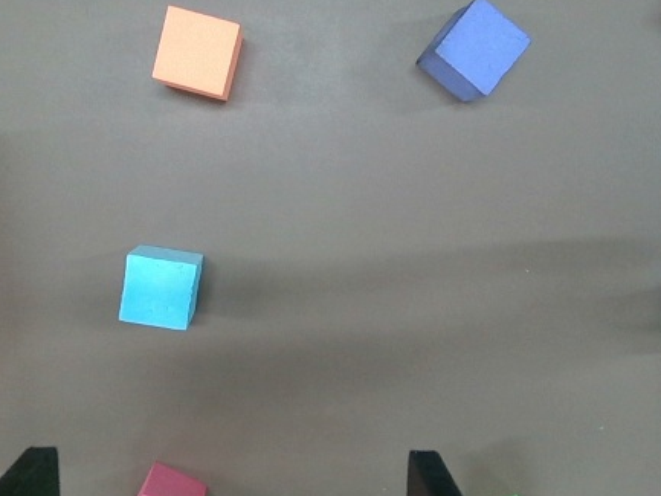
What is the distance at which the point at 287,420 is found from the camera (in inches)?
23.57

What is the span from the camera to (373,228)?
1.891 ft

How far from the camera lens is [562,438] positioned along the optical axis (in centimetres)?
63.5

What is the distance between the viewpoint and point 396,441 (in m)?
0.615

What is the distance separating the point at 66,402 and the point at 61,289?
11.6 cm

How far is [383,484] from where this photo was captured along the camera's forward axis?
622mm

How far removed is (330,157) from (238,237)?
0.377 feet

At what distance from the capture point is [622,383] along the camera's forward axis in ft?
2.076

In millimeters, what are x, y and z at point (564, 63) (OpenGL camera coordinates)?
(217, 173, -572)

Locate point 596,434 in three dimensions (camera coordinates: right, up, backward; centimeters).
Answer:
(27.2, -19.2, -63.9)

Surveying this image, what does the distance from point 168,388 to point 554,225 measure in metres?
0.412

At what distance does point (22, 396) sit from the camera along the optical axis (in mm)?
563

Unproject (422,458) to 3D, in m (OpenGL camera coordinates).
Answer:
(0.022, -0.051, -0.146)

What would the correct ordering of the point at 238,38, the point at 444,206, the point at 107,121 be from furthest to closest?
the point at 444,206
the point at 107,121
the point at 238,38

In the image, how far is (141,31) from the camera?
521 mm

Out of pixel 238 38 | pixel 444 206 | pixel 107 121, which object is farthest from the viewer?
pixel 444 206

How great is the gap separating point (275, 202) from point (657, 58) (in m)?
0.384

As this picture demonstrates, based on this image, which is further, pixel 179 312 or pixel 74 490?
pixel 74 490

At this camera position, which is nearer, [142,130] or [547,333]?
[142,130]

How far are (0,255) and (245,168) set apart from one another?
0.250 meters

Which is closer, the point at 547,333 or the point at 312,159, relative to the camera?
the point at 312,159

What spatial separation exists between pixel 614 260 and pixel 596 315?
5.7cm

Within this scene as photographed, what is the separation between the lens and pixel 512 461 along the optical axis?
0.633 metres
